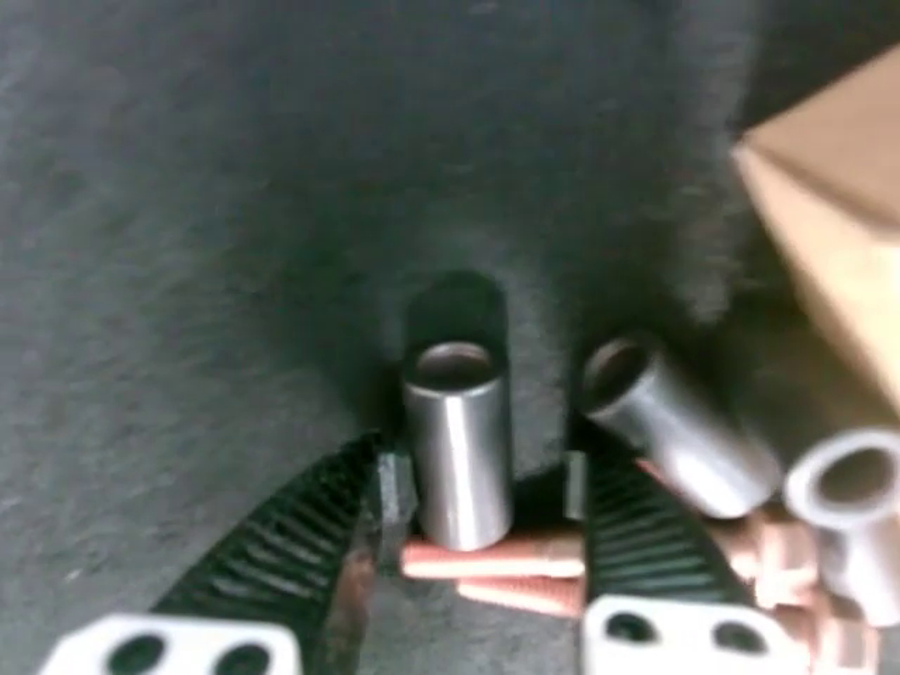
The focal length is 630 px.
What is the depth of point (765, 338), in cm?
10.5
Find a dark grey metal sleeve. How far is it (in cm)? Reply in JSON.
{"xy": [454, 380], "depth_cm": 9.9}
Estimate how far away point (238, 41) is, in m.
0.083
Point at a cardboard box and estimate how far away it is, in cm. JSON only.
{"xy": [820, 168], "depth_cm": 8.7}
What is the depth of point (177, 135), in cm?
9.0
